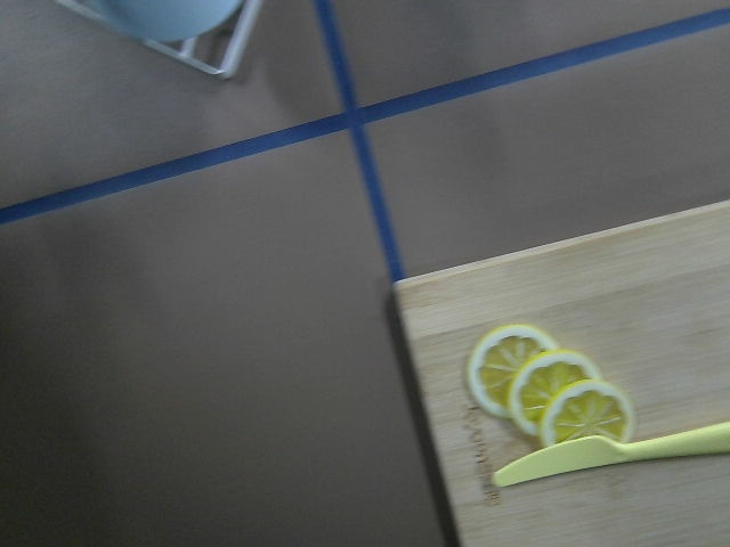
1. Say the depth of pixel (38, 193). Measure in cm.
~35.4 cm
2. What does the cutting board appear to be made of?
It appears to be made of light-coloured wood or bamboo.
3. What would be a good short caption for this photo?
Lemon slices and yellow knife on a board
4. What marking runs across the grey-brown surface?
Blue lines cross each other on the surface.
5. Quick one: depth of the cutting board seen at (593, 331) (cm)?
~32.6 cm
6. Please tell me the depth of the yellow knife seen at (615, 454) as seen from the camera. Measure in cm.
~32.8 cm
